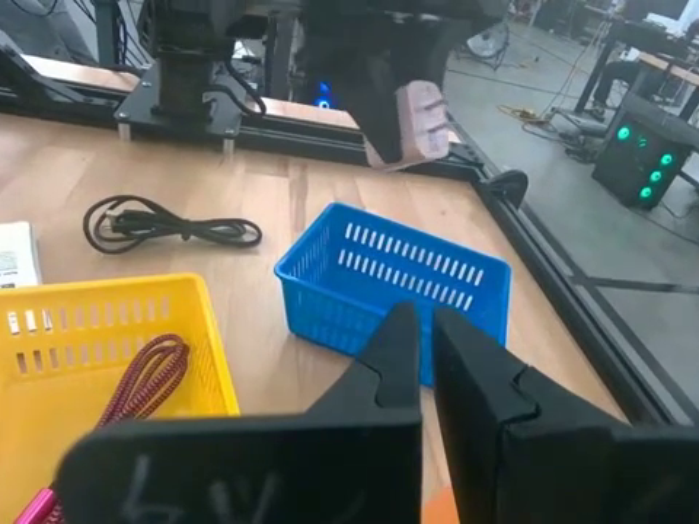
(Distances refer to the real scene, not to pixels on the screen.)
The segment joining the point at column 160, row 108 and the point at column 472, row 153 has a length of 0.396 metres.
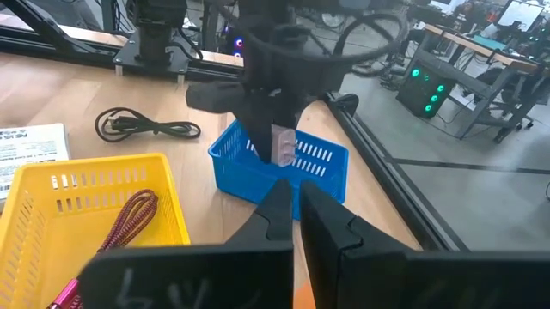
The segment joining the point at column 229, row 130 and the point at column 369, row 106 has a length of 3.078 metres.
